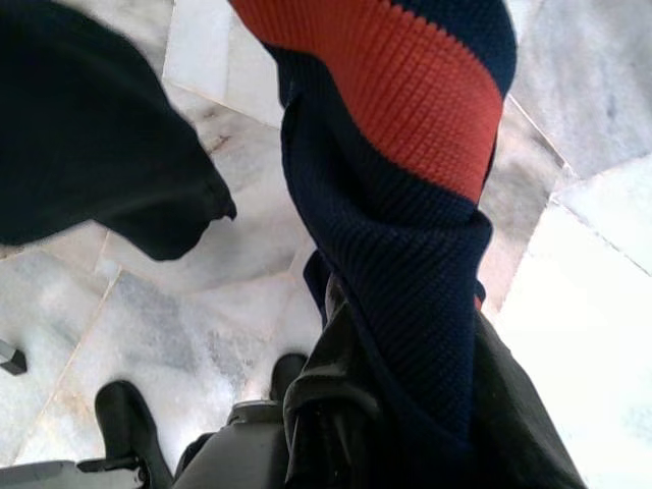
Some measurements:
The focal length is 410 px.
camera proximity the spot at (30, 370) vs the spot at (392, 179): the spot at (392, 179)
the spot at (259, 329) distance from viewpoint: 62.0 cm
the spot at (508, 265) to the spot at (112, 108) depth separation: 46.4 cm
